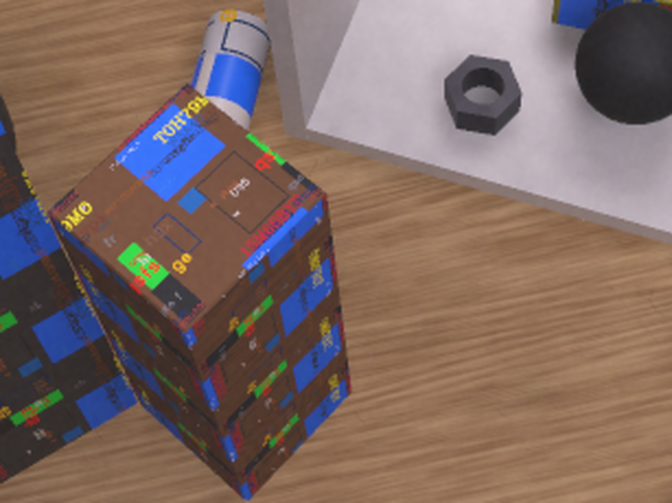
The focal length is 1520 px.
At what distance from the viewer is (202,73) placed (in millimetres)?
728

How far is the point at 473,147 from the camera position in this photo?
725mm

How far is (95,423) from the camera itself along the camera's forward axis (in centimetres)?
68.1

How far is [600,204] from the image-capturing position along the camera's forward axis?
0.71 metres

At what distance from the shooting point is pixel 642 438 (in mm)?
671

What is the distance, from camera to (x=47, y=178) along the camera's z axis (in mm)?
743

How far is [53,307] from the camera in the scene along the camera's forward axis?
0.57m

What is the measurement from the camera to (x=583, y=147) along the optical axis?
28.40 inches

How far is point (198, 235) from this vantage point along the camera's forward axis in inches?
19.98
